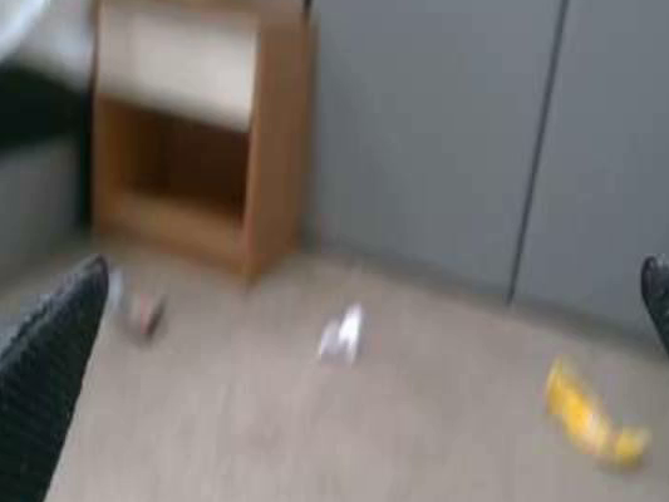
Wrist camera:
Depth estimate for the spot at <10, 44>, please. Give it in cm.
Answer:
99.0
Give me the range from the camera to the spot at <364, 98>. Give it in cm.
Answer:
148.4
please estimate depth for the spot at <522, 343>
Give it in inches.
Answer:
51.4
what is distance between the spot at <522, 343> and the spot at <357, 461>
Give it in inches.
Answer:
21.9
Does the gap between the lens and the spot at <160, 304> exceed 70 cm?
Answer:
yes
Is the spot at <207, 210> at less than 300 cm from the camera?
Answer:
yes
